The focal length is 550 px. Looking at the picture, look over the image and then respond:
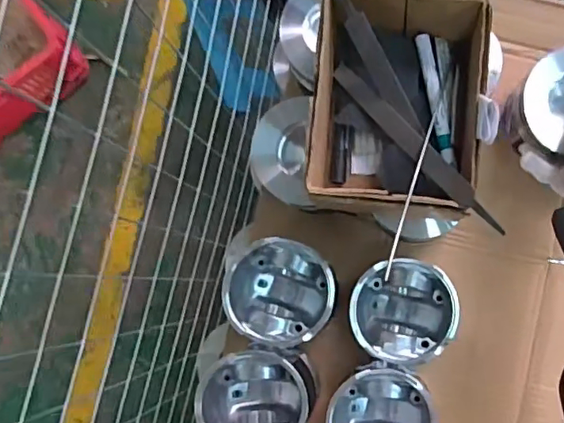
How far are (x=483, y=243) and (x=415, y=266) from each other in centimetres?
13.3

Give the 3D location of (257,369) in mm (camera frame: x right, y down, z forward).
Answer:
(-21, 165, 568)

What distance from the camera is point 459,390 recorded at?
628 millimetres

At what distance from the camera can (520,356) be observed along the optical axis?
1.976 feet

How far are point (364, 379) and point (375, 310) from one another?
9.0cm

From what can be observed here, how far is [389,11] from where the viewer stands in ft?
1.808

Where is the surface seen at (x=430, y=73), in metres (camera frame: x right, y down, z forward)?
(0.151, -0.135, 0.538)

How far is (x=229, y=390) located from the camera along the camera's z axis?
0.614m

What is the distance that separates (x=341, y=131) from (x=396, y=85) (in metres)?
0.074

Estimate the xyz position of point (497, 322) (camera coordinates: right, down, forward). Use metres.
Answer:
(0.265, 0.136, 0.620)

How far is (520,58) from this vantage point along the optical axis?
63.3cm

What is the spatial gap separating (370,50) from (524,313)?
1.168 ft

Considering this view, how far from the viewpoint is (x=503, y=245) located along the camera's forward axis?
62.7cm

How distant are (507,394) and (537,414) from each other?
0.043 meters

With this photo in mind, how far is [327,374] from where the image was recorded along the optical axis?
2.105ft

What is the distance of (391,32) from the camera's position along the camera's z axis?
562 mm

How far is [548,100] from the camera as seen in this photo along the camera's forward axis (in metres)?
0.561
